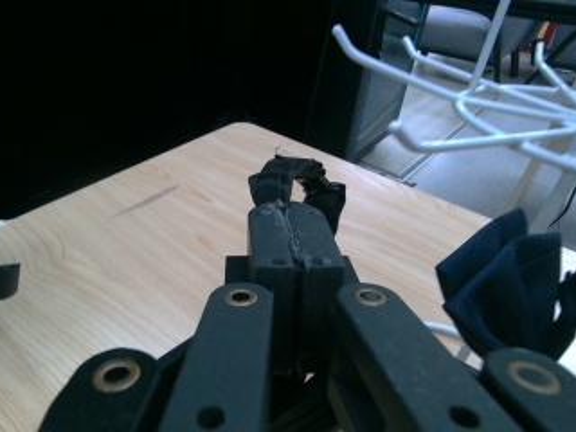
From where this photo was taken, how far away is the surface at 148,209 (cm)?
41.4
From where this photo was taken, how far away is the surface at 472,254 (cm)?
12.8
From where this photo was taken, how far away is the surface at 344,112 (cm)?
145.8
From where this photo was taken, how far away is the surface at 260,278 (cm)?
8.2
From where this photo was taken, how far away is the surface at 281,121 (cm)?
149.3
